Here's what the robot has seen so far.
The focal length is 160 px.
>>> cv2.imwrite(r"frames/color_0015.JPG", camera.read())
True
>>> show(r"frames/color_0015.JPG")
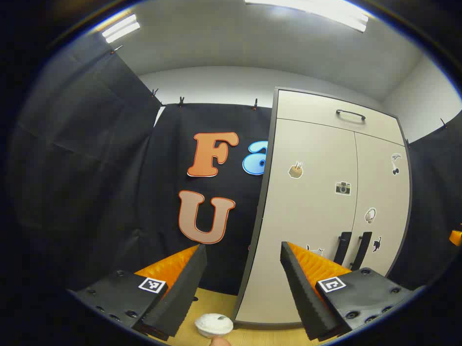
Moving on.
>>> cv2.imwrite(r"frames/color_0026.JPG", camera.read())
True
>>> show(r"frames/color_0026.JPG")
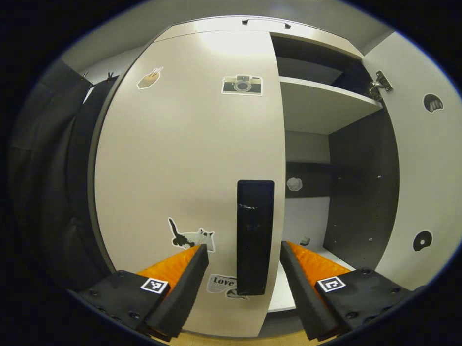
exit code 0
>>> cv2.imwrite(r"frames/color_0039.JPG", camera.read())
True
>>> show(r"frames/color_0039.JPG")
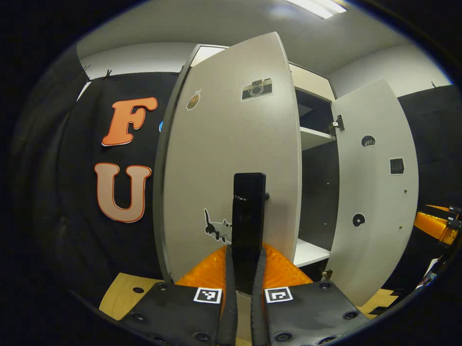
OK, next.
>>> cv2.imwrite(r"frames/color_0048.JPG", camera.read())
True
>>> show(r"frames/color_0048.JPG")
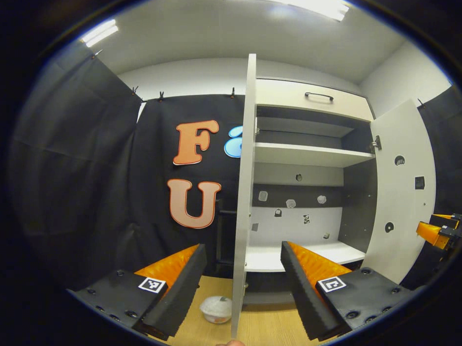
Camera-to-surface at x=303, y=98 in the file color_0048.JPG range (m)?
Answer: 0.391 metres
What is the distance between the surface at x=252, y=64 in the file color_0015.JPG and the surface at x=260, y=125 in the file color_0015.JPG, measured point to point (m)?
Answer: 1.494 metres
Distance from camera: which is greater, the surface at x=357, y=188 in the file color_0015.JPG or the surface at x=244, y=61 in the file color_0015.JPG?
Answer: the surface at x=244, y=61 in the file color_0015.JPG
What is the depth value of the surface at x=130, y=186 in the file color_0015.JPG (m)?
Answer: 0.686 metres
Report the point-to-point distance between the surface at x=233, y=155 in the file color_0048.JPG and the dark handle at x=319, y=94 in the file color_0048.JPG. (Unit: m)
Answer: 0.534 metres
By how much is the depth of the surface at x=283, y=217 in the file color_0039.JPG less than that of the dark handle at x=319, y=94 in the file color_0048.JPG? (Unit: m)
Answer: 0.241 metres
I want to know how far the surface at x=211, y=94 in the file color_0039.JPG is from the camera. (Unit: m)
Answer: 0.211 metres
